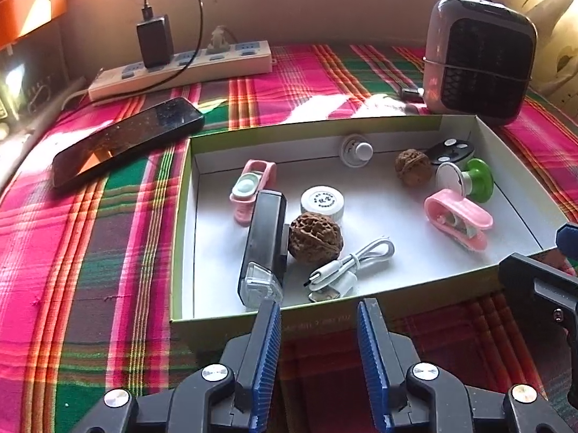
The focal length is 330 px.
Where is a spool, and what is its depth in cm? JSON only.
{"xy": [322, 200], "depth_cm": 20.3}
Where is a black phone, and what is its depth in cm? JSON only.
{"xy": [172, 120], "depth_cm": 28.7}
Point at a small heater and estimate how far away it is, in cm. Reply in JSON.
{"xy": [479, 50], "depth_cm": 25.7}
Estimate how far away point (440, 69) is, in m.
0.281
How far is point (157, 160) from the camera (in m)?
0.261
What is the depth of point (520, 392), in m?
0.064
